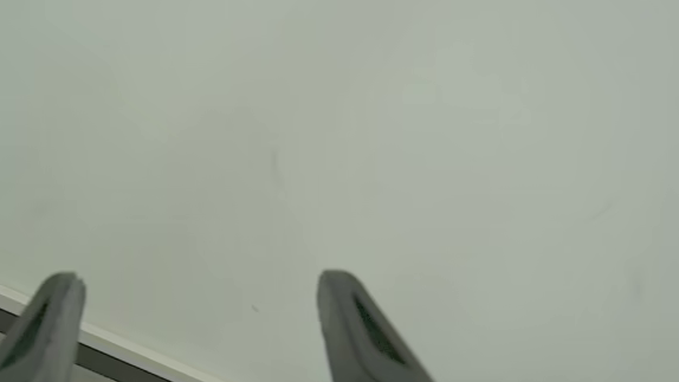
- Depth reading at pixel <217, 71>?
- 54.9 cm
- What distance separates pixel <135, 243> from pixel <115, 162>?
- 9.9 cm
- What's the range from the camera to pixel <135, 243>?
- 61.6 cm
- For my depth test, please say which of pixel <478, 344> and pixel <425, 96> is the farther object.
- Pixel <478, 344>
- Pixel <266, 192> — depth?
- 61.3 cm
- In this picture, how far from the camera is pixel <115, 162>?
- 57.3 cm
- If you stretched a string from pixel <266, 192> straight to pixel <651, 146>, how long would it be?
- 37.4 cm
